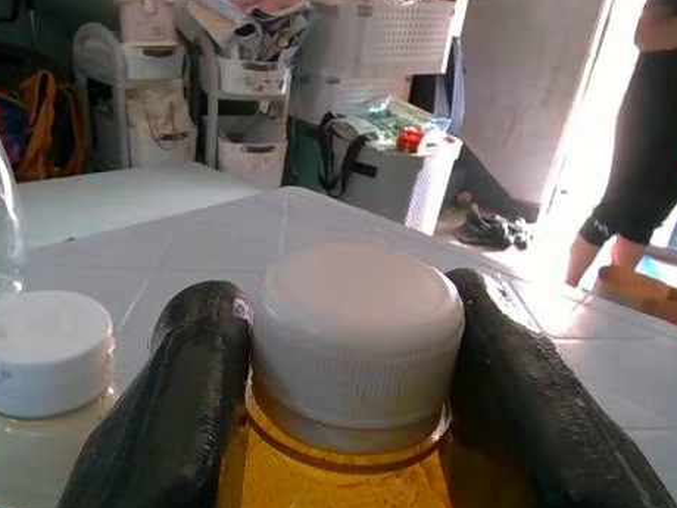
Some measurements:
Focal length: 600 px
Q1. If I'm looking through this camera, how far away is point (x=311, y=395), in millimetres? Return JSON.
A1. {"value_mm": 73}

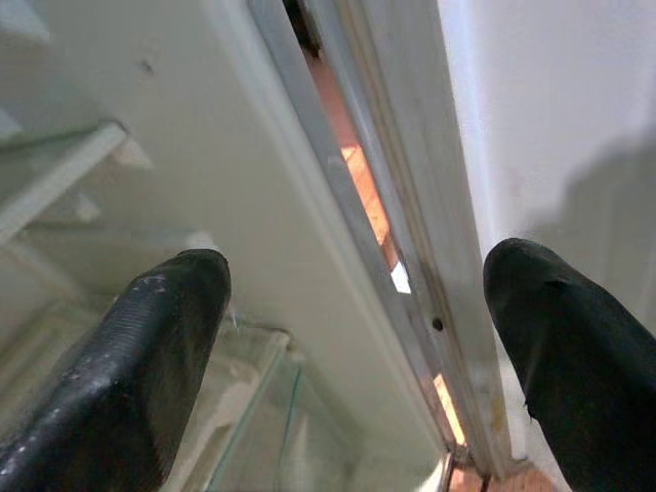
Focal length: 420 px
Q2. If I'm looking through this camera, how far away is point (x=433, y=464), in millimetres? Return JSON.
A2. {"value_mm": 415}

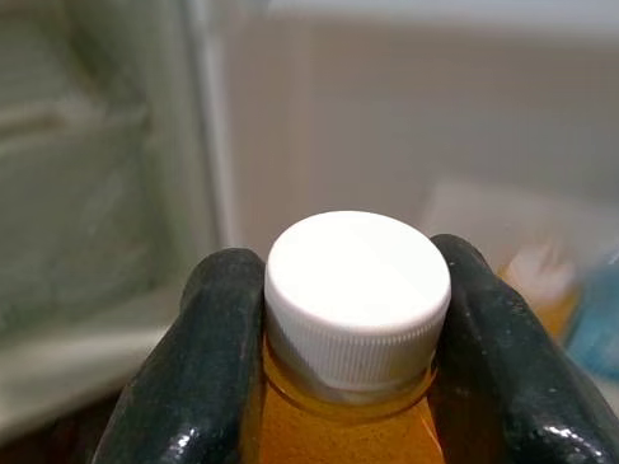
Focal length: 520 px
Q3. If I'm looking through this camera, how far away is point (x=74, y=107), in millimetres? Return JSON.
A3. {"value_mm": 442}

